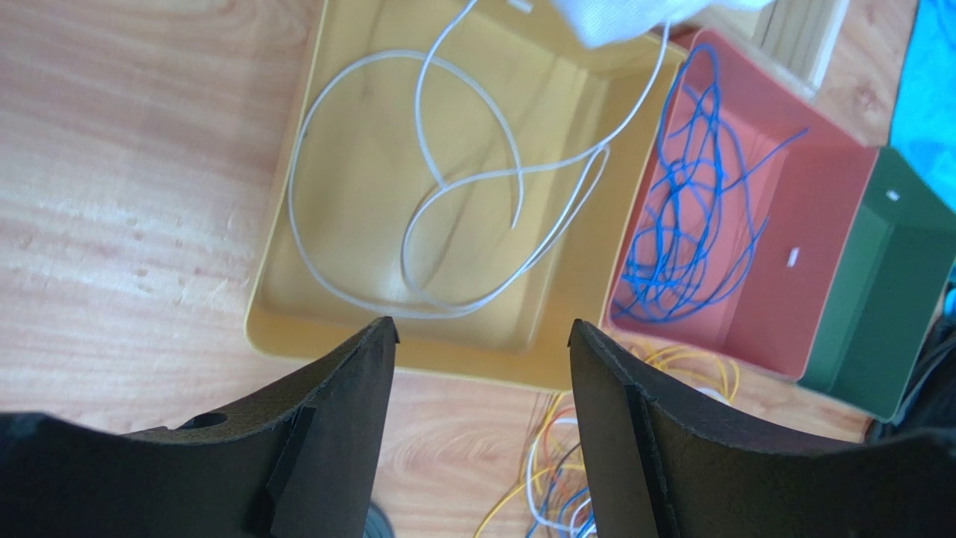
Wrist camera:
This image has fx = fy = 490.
Do I correct left or right to get aligned with the yellow tray at x=358, y=235?
left
How far must the end effector move forward until its tips are level with the yellow tray at x=358, y=235 in cm?
10.4 cm
